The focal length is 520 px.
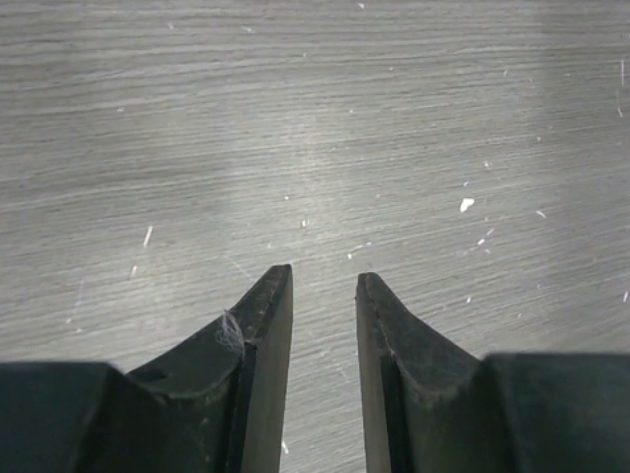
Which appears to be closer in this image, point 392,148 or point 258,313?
point 258,313

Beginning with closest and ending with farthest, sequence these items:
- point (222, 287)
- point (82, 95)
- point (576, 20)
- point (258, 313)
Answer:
point (258, 313), point (82, 95), point (222, 287), point (576, 20)

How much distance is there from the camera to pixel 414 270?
1.006 feet

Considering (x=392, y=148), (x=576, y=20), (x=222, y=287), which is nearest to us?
(x=222, y=287)

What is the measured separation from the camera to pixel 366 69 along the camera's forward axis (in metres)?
0.27

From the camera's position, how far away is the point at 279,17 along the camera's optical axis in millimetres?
241

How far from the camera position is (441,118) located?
29.1 centimetres

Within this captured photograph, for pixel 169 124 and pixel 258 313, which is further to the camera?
pixel 169 124

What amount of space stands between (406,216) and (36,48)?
19.8 centimetres

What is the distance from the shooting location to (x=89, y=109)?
0.716 ft

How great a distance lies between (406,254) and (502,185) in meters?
0.08

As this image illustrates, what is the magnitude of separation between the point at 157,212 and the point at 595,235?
30.2cm

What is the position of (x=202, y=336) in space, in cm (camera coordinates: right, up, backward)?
(-2.0, -1.8, -9.5)

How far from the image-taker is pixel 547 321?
1.200 ft

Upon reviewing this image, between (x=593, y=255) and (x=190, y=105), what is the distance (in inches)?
11.89

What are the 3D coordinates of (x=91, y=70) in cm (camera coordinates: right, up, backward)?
(-9.4, 7.0, -21.5)

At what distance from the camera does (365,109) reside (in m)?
0.27

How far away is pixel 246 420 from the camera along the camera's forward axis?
0.249 ft

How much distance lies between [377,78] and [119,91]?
12.8 cm

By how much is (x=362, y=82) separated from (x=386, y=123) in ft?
0.09

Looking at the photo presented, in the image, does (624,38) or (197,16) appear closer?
(197,16)

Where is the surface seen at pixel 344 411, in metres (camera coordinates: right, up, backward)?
(0.017, -0.103, -0.309)

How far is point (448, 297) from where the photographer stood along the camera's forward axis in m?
0.32
